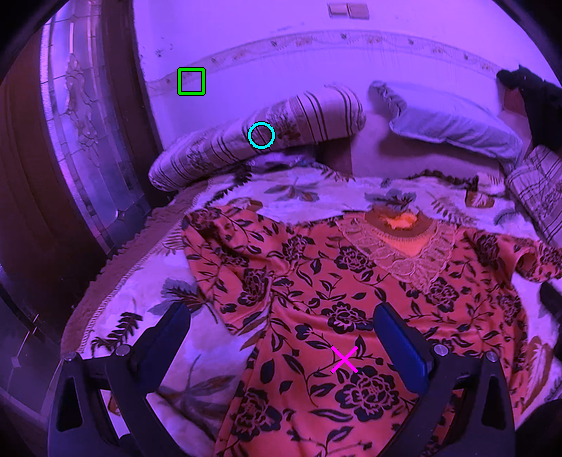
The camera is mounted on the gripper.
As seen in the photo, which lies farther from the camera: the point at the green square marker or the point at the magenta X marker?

The point at the green square marker is more distant.

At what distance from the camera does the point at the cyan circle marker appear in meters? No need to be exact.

It's 0.54 m away.

